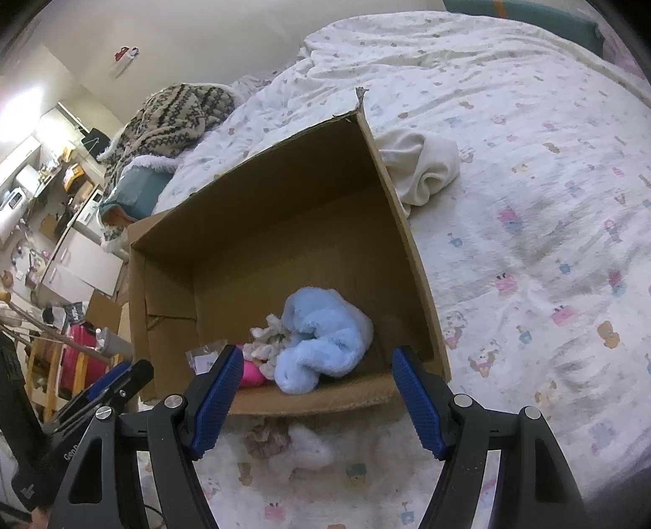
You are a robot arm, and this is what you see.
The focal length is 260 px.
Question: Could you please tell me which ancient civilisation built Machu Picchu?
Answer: Machu Picchu was built by the Inca civilisation.

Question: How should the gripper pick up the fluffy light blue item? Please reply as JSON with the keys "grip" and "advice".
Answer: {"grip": "gentle", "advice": "Close the jaws softly around the middle of the fabric and lift it slowly, keeping clear of the sides around it."}

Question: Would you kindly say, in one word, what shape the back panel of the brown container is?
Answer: Rectangular

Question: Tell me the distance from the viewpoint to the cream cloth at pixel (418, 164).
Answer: approximately 9.4 inches

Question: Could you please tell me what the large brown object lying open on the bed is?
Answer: It is an open cardboard box.

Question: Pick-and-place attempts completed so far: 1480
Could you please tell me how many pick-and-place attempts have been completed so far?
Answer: 1480 attempts

